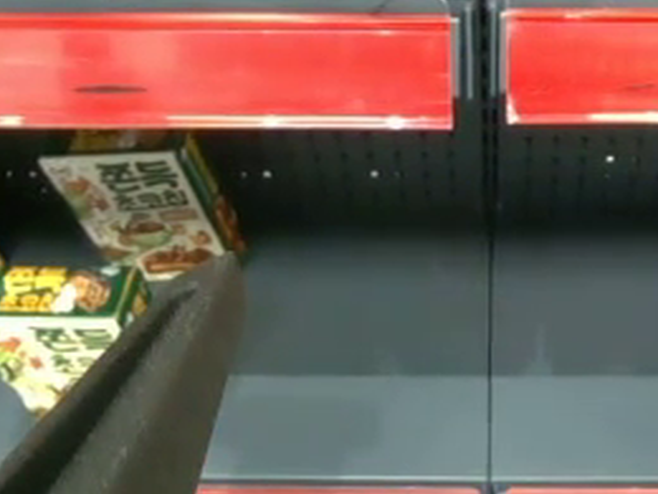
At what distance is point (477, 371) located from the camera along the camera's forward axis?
0.69m

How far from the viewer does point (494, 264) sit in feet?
2.47

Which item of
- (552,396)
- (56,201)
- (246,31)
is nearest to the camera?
(246,31)

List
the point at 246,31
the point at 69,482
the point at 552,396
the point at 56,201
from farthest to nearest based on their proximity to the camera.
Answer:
the point at 56,201
the point at 552,396
the point at 246,31
the point at 69,482

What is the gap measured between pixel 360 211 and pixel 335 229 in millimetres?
32

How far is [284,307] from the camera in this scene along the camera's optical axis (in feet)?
2.50

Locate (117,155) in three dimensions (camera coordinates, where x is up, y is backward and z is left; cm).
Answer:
(6.5, -66.9, 14.5)

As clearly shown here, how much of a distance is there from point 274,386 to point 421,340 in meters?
0.12

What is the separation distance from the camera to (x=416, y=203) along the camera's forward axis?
0.80 metres

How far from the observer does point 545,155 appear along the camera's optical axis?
0.74 m

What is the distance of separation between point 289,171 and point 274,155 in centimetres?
2.0

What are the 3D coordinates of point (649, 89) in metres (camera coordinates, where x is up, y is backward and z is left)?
(0.059, -0.302, -0.118)

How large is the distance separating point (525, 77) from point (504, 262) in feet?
1.51

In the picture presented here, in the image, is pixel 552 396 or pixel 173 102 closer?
pixel 173 102

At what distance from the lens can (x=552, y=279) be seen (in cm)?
73.4

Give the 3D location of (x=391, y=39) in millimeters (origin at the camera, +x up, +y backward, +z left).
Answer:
(74, -310, -24)

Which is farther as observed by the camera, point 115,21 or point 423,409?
point 423,409

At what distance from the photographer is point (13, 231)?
0.84m

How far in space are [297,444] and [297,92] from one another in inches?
16.18

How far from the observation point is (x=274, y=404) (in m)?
0.70

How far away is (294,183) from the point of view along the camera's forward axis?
80.6 cm

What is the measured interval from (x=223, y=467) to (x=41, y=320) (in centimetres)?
18.0
